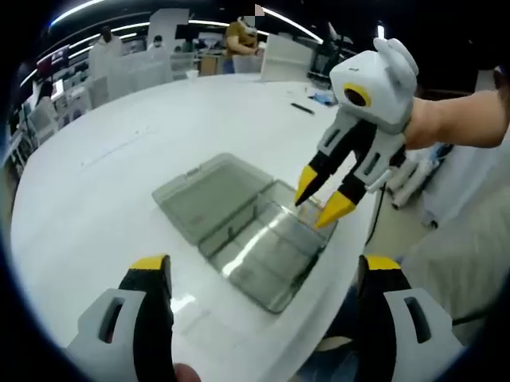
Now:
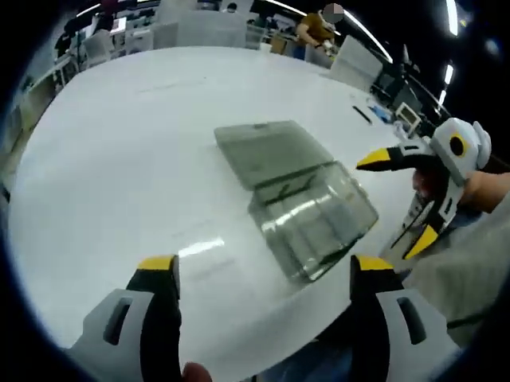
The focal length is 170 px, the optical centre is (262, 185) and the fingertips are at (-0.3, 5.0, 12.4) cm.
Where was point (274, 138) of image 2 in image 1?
[211, 178]
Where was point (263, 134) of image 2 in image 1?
[199, 178]
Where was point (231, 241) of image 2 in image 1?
[200, 294]
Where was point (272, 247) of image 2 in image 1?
[239, 287]
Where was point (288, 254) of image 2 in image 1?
[256, 289]
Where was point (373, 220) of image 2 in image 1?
[332, 228]
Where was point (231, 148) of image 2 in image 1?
[172, 204]
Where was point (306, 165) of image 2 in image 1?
[245, 198]
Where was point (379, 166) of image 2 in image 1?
[316, 184]
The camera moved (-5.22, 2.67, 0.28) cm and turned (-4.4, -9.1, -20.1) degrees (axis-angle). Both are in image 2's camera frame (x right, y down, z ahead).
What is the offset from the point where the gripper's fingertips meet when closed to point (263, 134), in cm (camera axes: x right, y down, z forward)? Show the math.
In image 1: (199, 178)
Lens distortion: too large to triangulate
Depth by eye ≈ 28.9 cm
Right of the camera ≈ 0.2 cm
Down from the camera ≈ -8.9 cm
Offset = (right, down, depth) - fingertips = (0.2, -8.9, 28.9) - (-0.3, 5.0, 12.4) = (0.5, -13.9, 16.5) cm
Would the fingertips close on that exact spot? no
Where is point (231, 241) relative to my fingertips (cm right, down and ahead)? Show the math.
In image 1: (200, 294)
Lens distortion: too large to triangulate
Depth by eye ≈ 18.6 cm
Right of the camera ≈ -3.5 cm
Down from the camera ≈ 6.5 cm
Offset = (right, down, depth) - fingertips = (-3.5, 6.5, 18.6) - (-0.3, 5.0, 12.4) = (-3.2, 1.5, 6.2) cm
Would the fingertips close on that exact spot? no
